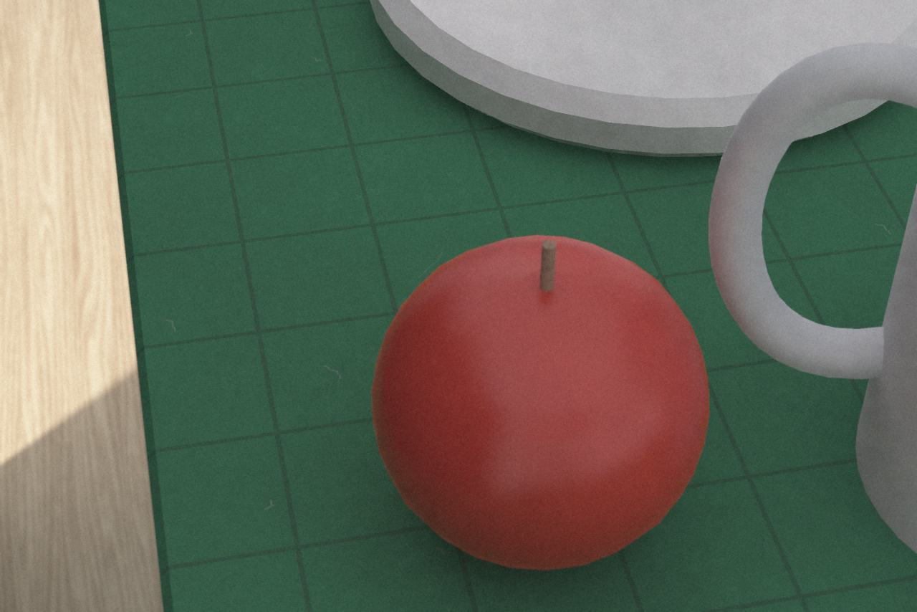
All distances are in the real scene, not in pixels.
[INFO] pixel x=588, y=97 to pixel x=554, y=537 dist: 15 centimeters
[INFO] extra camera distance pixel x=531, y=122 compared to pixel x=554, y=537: 12 centimeters
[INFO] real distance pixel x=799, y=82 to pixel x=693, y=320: 10 centimeters
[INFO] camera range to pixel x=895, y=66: 30 centimeters
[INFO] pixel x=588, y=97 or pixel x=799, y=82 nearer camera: pixel x=799, y=82
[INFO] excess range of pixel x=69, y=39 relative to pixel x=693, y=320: 167 centimeters
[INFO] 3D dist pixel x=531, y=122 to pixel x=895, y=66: 15 centimeters
